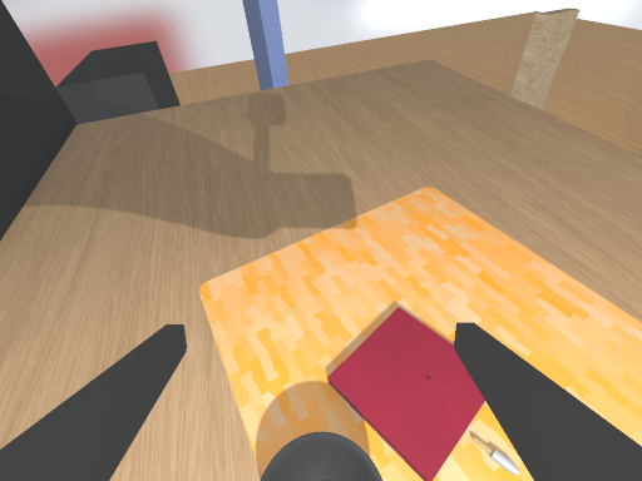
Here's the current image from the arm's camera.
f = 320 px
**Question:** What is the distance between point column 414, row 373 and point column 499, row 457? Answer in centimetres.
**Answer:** 9.4

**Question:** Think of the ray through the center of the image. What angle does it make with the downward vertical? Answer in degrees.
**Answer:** 47

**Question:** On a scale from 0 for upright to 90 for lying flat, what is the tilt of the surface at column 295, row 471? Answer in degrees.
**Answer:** 33

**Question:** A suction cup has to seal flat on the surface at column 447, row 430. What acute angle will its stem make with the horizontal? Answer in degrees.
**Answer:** 90

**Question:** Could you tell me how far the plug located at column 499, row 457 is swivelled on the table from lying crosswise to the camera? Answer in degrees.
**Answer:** 44

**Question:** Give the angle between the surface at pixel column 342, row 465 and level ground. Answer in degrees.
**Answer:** 55

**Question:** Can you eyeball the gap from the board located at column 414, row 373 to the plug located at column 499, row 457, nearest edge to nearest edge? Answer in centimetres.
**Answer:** 0.7

